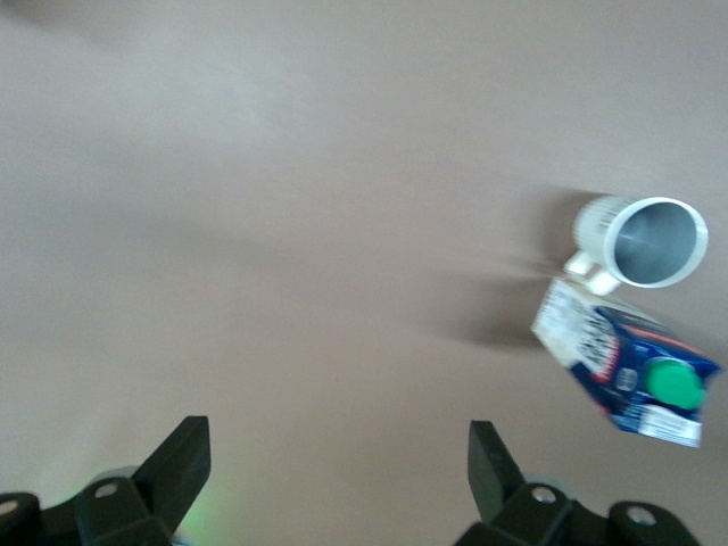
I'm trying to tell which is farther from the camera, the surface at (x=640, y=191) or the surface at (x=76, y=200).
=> The surface at (x=76, y=200) is deeper.
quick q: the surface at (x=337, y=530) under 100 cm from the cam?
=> yes
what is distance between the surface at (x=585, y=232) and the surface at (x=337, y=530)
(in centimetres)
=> Around 52.1 cm.
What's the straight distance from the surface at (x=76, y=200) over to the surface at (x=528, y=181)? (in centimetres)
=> About 55.1 cm apart.
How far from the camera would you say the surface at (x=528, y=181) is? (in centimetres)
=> 48.6 cm from the camera.
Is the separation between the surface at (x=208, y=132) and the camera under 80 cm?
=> yes
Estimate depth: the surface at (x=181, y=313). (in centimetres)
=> Approximately 57.5 cm.
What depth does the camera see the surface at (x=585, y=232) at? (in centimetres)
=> The camera is 46.3 cm from the surface at (x=585, y=232).
